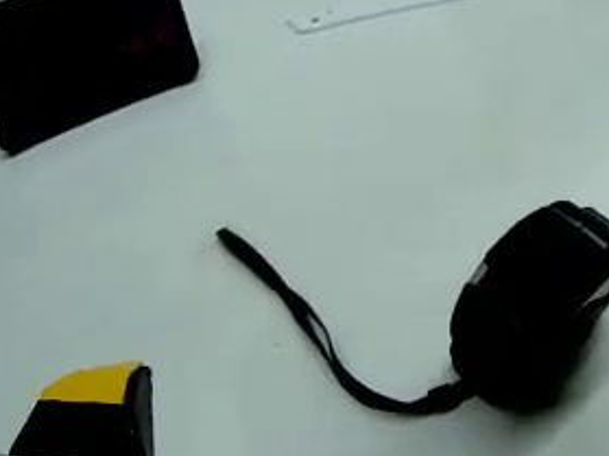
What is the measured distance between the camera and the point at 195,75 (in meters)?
0.456

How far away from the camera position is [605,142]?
1.071 ft

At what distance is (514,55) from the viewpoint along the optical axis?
17.64 inches

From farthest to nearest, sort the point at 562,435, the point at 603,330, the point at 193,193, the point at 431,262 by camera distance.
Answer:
the point at 193,193, the point at 431,262, the point at 603,330, the point at 562,435

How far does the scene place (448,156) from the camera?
1.102 feet

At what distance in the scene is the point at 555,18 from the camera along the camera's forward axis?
53.0cm

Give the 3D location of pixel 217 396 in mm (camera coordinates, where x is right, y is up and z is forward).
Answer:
(-48, -85, 225)

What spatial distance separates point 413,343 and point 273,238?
11.1 cm

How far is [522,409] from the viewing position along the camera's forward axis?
0.195 meters

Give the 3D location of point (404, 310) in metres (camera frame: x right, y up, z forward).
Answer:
(0.053, -0.046, 0.247)

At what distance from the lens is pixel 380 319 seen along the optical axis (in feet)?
0.804

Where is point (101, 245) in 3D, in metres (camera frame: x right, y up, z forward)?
(-0.146, -0.016, 0.307)

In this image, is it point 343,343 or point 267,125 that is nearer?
point 343,343

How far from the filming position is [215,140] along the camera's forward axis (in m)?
0.378

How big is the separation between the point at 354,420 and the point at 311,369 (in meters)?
0.035

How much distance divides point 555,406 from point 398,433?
78 millimetres

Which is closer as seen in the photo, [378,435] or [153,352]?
[378,435]

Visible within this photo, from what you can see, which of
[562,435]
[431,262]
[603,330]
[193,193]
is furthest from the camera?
[193,193]

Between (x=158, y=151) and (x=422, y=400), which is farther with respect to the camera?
(x=158, y=151)

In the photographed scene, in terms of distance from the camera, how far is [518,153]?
0.329 metres

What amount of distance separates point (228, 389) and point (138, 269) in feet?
0.349

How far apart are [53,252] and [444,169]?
299mm

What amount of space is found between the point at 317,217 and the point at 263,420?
140 mm
